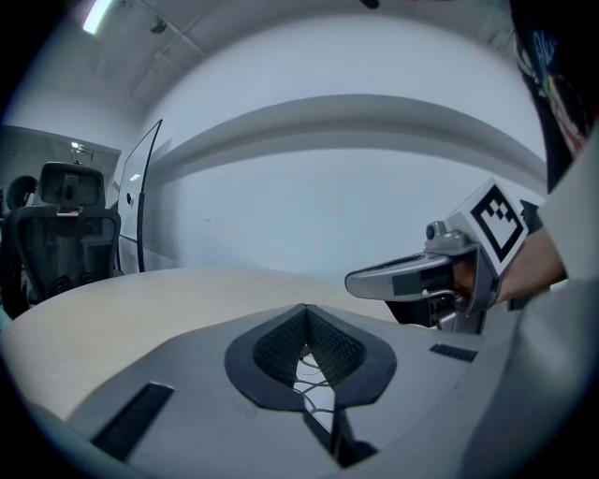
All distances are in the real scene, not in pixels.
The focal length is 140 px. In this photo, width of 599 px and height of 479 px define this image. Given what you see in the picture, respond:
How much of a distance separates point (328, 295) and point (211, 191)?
86.2 centimetres

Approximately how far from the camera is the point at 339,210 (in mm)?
552

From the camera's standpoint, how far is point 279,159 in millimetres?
620

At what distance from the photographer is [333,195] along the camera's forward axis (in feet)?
1.82

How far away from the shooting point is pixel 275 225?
0.64 metres

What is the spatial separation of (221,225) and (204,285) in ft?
1.37

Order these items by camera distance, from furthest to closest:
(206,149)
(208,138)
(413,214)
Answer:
(206,149), (208,138), (413,214)

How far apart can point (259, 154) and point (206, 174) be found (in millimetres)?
421

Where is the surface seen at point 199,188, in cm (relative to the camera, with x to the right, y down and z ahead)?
(-67.0, -33.7, 79.5)

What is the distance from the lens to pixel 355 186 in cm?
52.7

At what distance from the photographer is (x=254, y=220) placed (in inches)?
26.51

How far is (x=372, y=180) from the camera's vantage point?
1.654 ft

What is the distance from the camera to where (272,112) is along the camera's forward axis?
50.1cm

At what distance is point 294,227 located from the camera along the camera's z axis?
0.61 metres

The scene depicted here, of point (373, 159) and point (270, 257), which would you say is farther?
point (270, 257)

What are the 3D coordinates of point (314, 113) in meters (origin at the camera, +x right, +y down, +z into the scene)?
(0.058, -0.551, 0.499)

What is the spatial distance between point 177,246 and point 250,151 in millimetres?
908

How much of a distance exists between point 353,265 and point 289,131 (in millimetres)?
695

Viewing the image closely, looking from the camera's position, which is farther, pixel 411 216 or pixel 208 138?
pixel 208 138

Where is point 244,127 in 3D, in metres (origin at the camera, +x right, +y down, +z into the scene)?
(-0.290, -0.578, 0.593)

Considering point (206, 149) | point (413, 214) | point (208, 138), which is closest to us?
point (413, 214)

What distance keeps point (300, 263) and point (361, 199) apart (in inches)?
14.44

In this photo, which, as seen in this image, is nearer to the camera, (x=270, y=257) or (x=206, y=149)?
(x=270, y=257)
